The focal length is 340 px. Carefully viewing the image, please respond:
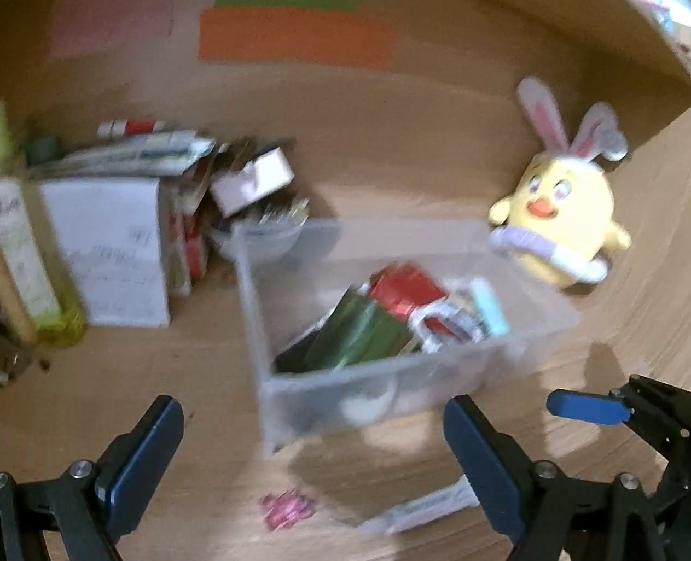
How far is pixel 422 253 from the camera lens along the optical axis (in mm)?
342

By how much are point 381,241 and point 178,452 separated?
24.6cm

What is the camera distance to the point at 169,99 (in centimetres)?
28.2

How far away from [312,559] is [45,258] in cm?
28.1

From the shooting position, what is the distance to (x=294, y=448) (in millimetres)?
195

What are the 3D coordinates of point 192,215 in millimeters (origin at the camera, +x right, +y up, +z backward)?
(-132, 59, -269)

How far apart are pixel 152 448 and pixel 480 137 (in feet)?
1.527

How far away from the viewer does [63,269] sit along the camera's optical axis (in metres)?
0.207

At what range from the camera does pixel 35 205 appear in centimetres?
16.2

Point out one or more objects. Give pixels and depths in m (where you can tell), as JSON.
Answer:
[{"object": "white box", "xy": [112, 248], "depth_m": 0.213}, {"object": "clear plastic bin", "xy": [260, 335]}, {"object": "white tube", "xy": [424, 510], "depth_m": 0.153}, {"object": "pale bracelet", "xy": [446, 319]}, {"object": "green bottle", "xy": [353, 330], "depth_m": 0.179}, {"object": "red box", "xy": [407, 286], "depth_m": 0.292}]

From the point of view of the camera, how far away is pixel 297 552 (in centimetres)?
13.9

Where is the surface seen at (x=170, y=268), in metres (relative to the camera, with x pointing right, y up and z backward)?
(-0.160, 0.013, -0.280)

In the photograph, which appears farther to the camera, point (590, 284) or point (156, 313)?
point (590, 284)

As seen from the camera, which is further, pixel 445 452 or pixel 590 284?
pixel 590 284

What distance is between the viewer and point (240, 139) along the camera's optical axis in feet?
1.053

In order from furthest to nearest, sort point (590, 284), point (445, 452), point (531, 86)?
point (590, 284)
point (531, 86)
point (445, 452)

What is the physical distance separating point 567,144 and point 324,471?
0.482m

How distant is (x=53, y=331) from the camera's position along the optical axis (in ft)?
0.671
